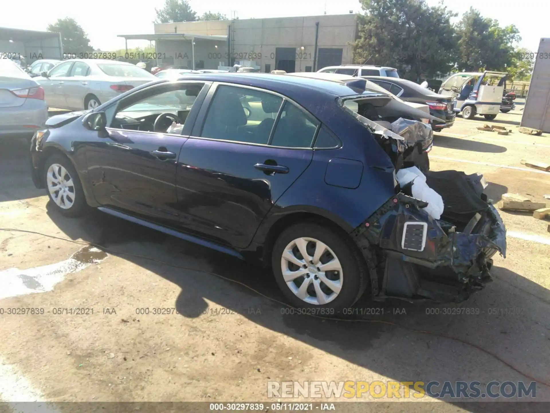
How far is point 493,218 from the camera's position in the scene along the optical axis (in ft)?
11.0

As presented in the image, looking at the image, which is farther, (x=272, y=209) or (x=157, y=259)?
(x=157, y=259)

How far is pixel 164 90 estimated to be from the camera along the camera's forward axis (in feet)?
12.7

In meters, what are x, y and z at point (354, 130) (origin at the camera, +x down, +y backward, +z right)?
(-0.54, -2.93, 0.57)

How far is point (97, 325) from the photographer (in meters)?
2.97

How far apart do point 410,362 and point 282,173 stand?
156 centimetres

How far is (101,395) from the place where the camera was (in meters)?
2.36

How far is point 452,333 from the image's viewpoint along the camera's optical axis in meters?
3.04

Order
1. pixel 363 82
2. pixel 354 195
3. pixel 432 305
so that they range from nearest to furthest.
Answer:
pixel 354 195 → pixel 432 305 → pixel 363 82

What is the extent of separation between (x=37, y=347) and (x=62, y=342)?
0.15 m

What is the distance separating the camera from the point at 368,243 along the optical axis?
9.12 ft

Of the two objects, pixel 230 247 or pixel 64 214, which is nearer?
pixel 230 247

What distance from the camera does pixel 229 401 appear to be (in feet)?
7.75

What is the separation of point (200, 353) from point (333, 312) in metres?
1.00

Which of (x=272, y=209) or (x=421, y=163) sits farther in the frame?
(x=421, y=163)

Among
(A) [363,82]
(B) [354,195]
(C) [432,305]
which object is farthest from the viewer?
(A) [363,82]

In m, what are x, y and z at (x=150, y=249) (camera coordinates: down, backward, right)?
(0.43, -4.12, -1.24)

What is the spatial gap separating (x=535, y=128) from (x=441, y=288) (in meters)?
14.6

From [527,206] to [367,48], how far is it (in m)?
30.0

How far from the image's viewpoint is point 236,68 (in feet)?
80.3

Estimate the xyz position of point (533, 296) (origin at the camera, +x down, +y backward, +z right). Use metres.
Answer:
(0.77, -3.54, 2.21)

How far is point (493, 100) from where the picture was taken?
17.2 m

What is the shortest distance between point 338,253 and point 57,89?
1056 cm
